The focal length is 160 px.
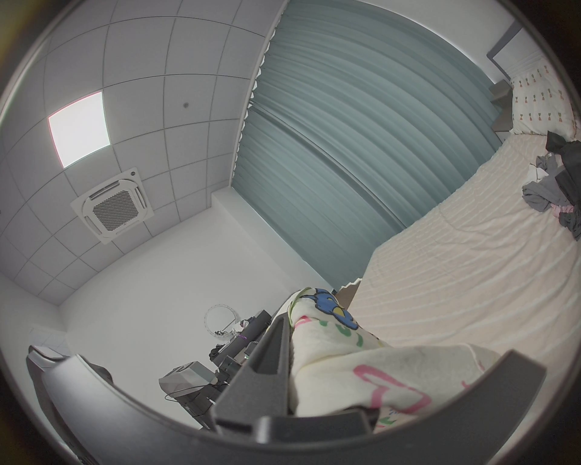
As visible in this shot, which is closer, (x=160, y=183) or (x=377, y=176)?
(x=377, y=176)

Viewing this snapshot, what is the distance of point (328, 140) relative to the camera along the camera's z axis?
1.51 m

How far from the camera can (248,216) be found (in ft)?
9.31

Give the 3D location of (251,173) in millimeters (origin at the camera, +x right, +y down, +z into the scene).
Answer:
(-636, -1002, 2497)

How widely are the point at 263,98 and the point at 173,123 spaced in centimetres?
117.0

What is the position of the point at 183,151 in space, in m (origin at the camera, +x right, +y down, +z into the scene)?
(-1.422, -1.082, 1.693)

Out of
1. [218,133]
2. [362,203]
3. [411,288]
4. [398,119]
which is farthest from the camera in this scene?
[218,133]

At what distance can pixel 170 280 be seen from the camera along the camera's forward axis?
2.05m

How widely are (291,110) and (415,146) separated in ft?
4.51

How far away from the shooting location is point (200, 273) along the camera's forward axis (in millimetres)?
2313

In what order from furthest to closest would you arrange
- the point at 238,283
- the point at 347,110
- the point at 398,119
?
1. the point at 238,283
2. the point at 347,110
3. the point at 398,119

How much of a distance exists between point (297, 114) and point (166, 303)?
10.305 feet

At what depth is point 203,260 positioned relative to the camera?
2439mm

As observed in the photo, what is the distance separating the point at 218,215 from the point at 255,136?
5.549 feet

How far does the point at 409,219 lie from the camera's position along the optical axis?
1373 mm

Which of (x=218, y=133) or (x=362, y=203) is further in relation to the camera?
(x=218, y=133)

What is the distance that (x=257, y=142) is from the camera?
6.935ft

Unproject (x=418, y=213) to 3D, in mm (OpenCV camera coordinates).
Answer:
(1281, -188, 1289)

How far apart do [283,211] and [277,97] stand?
5.288 feet

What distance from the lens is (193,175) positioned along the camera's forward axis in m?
2.15

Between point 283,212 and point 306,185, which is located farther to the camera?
point 283,212

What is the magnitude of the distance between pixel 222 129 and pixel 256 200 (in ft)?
4.33

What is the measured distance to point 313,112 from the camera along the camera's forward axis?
142.7cm
